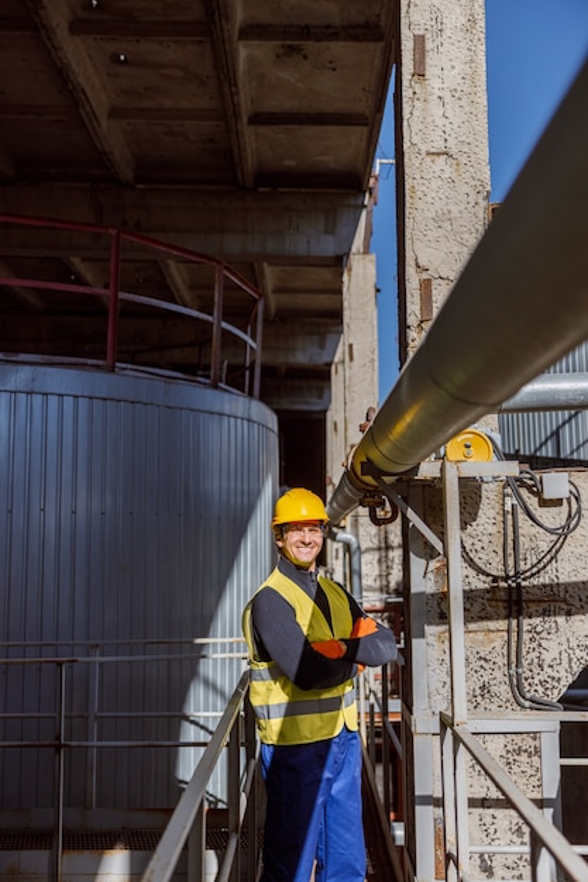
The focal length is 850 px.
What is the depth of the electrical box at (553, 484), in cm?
486.7
